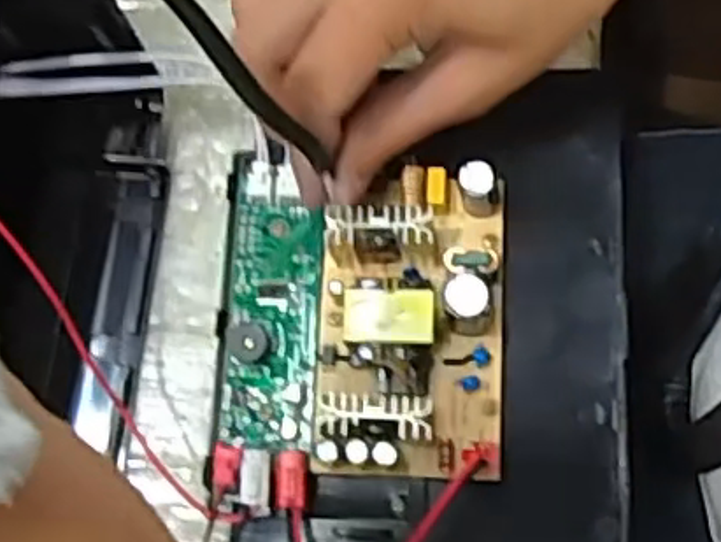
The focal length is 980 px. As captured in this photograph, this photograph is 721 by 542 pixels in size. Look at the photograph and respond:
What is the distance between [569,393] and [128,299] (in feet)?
0.52

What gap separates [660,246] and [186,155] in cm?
28.3

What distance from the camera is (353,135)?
0.30 m

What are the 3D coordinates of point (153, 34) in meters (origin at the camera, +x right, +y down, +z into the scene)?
(-0.080, -0.091, 0.380)

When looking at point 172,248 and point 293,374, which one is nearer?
point 293,374

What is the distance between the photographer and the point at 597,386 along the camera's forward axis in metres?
0.32

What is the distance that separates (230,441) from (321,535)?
0.04 m

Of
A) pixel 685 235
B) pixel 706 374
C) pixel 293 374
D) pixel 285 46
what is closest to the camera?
pixel 285 46

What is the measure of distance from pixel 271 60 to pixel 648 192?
320 millimetres

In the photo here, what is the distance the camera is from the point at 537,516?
12.82 inches

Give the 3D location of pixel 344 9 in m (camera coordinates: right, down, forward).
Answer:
(-0.004, -0.072, 0.271)

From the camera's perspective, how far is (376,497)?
32.0 cm

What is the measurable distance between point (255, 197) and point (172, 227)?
4.2 cm

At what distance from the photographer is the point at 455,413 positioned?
31.7 centimetres

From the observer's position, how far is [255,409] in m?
0.32

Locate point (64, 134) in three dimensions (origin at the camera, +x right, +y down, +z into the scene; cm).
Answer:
(-10.7, -5.0, 35.9)

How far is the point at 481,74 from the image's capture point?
0.29m

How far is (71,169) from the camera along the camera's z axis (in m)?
0.36

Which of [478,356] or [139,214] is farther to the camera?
[139,214]

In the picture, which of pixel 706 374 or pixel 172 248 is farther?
pixel 706 374

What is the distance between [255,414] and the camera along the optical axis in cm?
32.2

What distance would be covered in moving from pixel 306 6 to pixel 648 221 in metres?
0.32

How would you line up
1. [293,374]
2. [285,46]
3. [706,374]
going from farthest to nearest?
[706,374]
[293,374]
[285,46]
